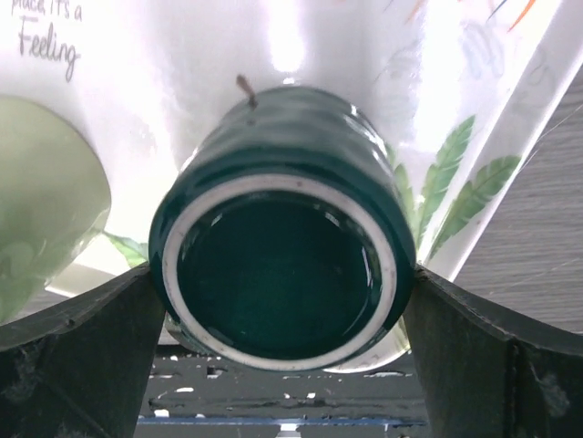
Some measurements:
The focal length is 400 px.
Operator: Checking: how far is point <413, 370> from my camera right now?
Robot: 9.7 in
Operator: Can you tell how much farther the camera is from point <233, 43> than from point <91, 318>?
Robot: 3.0 in
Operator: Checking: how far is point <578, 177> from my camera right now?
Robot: 7.2 in
